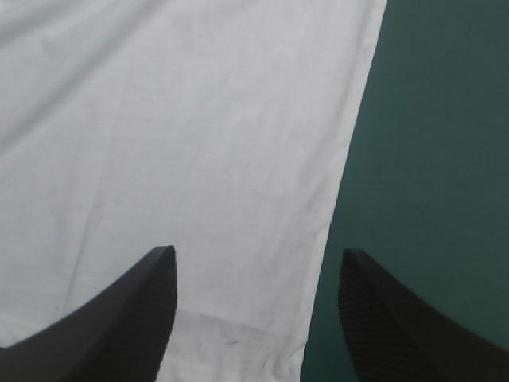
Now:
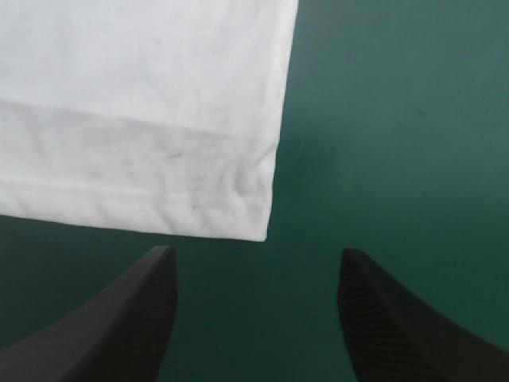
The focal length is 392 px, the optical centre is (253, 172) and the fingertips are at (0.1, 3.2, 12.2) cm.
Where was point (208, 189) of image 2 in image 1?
[253, 371]
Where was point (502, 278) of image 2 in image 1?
out of view
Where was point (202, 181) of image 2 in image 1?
[249, 365]
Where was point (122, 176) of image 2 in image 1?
[194, 354]
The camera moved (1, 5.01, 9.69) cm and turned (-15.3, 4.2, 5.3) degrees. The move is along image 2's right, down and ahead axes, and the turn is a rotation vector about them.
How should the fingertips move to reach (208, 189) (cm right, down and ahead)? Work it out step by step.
Match in image 1: (253, 371)
Lens distortion: small
Without the rotation = (253, 371) rotated by (15.3, -4.2, -5.3) degrees = (238, 253)
Disparity in y = 253 - 189 = 64 px
Pixels from centre = 253 - 172 = 81 px
Depth = (focal length * move down - pixels from centre * move ahead) / disparity = (392 * 5.01 - 81 * 9.69) / 64 = (1963.92 - 784.89) / 64 = 1179.03 / 64 = 18.4 cm
Right of the camera = (x - centre x) * depth / focal length = (208 - 253) * 18.4 / 392 = -2.1 cm
Down from the camera = (y - centre y) * depth / focal length = (189 - 172) * 18.4 / 392 = 0.8 cm
From the fingertips = (right, down, depth) - fingertips = (-2.1, 0.8, 18.4) - (0.1, 3.2, 12.2) = (-2.2, -2.4, 6.2) cm
Would closing now pinch that exact spot? no
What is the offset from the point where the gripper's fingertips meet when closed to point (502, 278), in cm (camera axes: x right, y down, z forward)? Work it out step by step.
Match in image 1: out of view, so can't triangulate
Depth ~ 20.7 cm
Right of the camera ~ 13.0 cm
Down from the camera ~ 5.5 cm
From the fingertips = (right, down, depth) - fingertips = (13.0, 5.5, 20.7) - (0.1, 3.2, 12.2) = (12.9, 2.3, 8.5) cm
Would closing now pinch that exact spot? no
